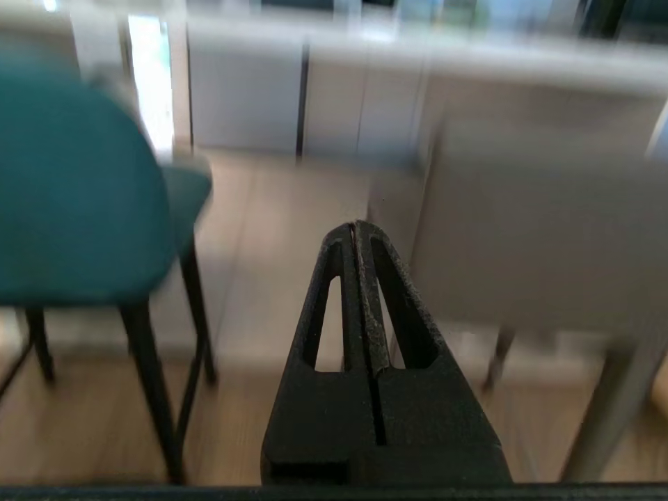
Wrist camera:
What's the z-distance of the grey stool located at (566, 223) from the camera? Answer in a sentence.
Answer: The grey stool located at (566, 223) is at a depth of 51.9 cm.
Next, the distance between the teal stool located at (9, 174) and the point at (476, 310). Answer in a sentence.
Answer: A string stretched from the teal stool located at (9, 174) to the point at (476, 310) would measure 53.9 cm.
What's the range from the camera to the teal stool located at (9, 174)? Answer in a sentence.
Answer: The distance between the lens and the teal stool located at (9, 174) is 41.4 cm.
